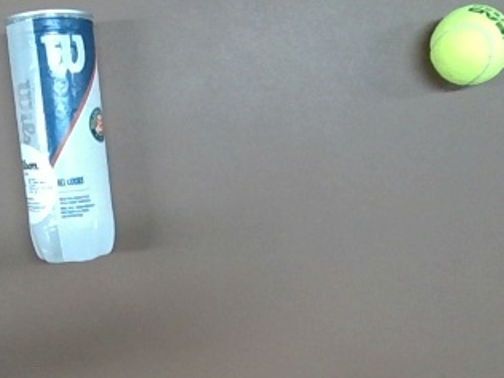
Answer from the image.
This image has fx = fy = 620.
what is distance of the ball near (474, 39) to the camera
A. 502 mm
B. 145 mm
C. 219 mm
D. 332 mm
A
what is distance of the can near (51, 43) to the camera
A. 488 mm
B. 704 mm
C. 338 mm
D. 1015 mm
A
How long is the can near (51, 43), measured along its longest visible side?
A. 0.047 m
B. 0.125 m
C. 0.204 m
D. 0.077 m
C
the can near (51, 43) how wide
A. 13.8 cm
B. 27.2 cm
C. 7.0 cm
C
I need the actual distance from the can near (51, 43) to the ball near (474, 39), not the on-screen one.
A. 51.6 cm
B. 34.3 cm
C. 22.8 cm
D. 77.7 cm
B
